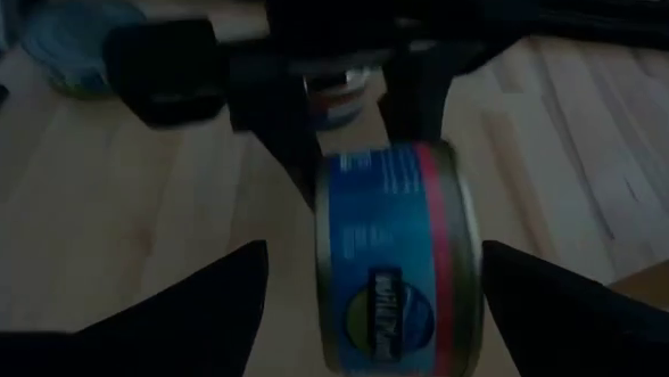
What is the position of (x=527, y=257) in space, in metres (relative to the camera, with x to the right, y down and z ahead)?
(0.048, 0.017, 0.090)

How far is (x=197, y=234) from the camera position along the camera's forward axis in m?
0.239

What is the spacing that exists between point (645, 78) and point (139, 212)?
1.679 feet

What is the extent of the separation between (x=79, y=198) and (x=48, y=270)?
0.160 feet

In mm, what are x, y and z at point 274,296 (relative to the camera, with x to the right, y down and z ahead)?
(-36, 65, 223)

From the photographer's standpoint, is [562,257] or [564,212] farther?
[564,212]

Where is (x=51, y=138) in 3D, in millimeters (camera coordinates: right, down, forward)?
(-201, -36, 266)

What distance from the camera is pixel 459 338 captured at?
10.2 cm

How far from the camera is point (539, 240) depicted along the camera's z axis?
26.6 cm

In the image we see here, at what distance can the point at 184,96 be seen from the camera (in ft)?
0.445

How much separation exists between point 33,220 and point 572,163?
40.3 centimetres

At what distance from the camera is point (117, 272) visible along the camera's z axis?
8.66 inches

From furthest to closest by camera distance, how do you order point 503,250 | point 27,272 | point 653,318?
point 27,272 → point 503,250 → point 653,318

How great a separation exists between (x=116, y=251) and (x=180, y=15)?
9.67 inches

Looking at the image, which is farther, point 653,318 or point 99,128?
point 99,128

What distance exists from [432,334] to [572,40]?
455 millimetres

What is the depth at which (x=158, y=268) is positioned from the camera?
0.736ft

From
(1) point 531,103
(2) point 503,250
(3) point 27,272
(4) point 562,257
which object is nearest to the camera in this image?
(2) point 503,250

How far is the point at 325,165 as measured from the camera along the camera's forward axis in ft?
0.386

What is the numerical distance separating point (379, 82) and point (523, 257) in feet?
0.898

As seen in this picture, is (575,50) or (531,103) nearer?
(531,103)

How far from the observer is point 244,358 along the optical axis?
0.088 meters

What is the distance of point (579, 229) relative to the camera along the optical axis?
0.276 meters
